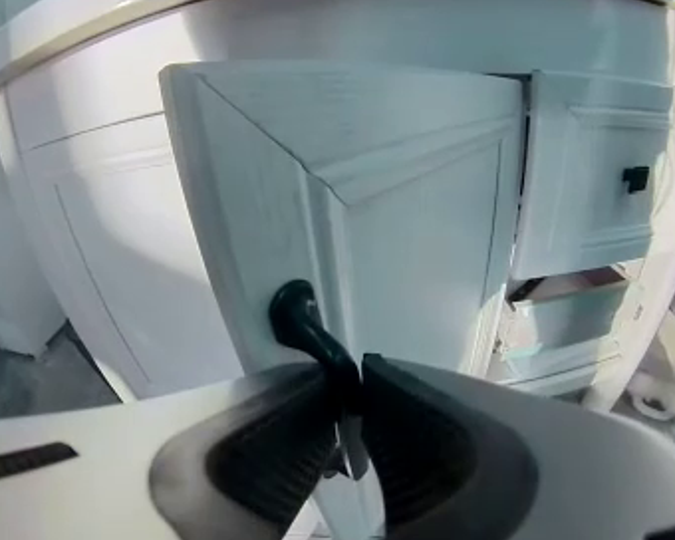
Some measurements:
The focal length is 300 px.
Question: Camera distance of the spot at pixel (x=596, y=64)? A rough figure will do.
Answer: Roughly 178 millimetres.

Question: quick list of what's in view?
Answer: White cabinet, open door, drawers, dark handle, gripper fingers

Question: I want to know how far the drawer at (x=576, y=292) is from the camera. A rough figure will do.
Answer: 339 millimetres.

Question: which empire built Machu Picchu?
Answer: The Inca Empire

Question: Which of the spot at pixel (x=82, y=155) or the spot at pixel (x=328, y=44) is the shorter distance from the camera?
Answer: Looks like the spot at pixel (x=328, y=44).

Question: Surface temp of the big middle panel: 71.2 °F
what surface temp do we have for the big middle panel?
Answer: 71.2 °F

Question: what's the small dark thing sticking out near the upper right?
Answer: It's a drawer knob.

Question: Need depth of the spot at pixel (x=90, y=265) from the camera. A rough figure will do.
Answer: Roughly 344 millimetres.

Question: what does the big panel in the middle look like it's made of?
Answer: It looks like painted wood.

